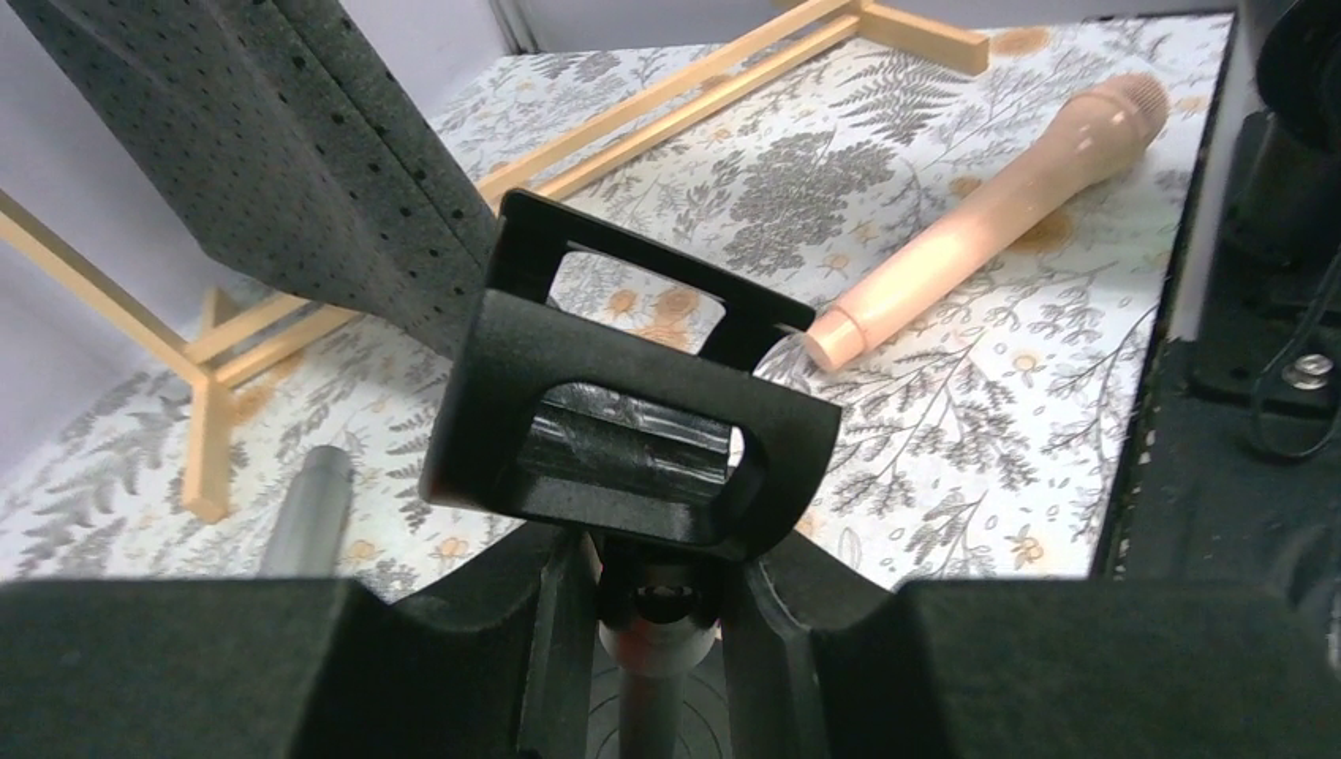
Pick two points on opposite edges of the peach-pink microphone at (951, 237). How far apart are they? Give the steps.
Physical span ≈ 23.2 cm
Endpoints: (805, 342), (1162, 88)
Span in pixels = √((1162 − 805)² + (342 − 88)²) = 438 px
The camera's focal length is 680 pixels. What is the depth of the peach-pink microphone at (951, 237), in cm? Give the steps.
Depth = focal length × physical span / span in pixels = 680 × 23.2 / 438 = 36.0 cm
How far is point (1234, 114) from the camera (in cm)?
37.9
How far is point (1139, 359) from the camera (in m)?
0.30
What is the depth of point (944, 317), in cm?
34.8
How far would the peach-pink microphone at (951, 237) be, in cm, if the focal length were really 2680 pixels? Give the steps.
Depth = focal length × physical span / span in pixels = 2680 × 23.2 / 438 = 142.0 cm
